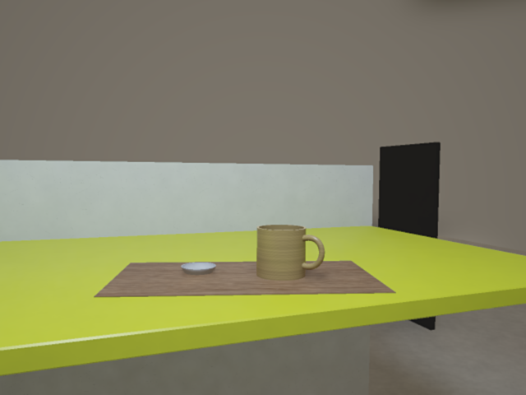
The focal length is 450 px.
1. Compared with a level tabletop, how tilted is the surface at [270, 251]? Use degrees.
Approx. 90°
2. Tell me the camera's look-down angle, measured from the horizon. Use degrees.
Approx. 3°
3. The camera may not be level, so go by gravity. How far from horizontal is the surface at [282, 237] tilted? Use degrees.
Approx. 90°
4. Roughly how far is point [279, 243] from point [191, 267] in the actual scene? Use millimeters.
Approx. 180 mm
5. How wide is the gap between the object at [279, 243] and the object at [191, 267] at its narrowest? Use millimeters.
Approx. 72 mm
